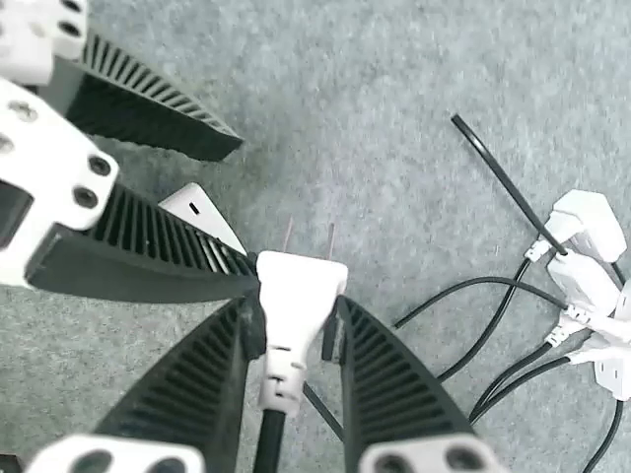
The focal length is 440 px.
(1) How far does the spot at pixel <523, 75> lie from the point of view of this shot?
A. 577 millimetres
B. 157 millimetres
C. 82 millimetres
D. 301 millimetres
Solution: D. 301 millimetres
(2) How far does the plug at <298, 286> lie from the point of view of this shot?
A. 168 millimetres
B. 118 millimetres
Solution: B. 118 millimetres
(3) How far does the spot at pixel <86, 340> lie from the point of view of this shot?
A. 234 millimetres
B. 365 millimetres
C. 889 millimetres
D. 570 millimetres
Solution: A. 234 millimetres
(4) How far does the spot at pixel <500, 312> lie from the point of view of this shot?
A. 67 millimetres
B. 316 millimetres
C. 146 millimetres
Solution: B. 316 millimetres
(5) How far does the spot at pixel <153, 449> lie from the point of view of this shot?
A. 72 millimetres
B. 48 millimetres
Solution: A. 72 millimetres
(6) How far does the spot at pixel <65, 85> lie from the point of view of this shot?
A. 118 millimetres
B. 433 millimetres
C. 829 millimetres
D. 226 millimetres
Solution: A. 118 millimetres
